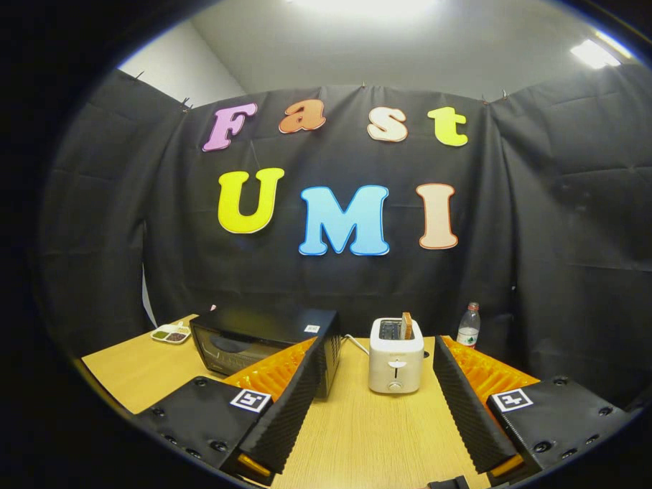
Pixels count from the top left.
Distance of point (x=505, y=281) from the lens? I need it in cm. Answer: Point (x=505, y=281) has a depth from the camera of 71.0 centimetres.
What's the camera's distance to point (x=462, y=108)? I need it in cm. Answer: In camera coordinates, point (x=462, y=108) has a depth of 78.3 centimetres.
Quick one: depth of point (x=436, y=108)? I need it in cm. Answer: Point (x=436, y=108) sits 84.1 centimetres from the camera.
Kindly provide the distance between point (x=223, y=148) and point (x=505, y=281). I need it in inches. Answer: The distance of point (x=223, y=148) from point (x=505, y=281) is about 59.3 inches.
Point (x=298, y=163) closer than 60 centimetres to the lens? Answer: nope
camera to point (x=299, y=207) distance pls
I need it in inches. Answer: From the lens, point (x=299, y=207) is about 36.9 inches away.
